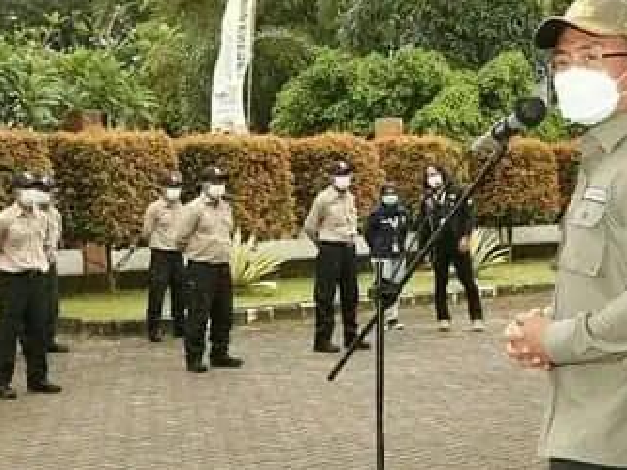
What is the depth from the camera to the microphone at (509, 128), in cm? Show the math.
Opposite edges: (482, 154), (542, 98)
Actual size across the view ≈ 20.4 cm
Size in pixels = √((542 - 482)² + (154 - 98)²) = 82 px
Focal length ≈ 1630 px
Depth = focal length · actual size / size in pixels = 1630 · 20.4 / 82 = 405.5 cm
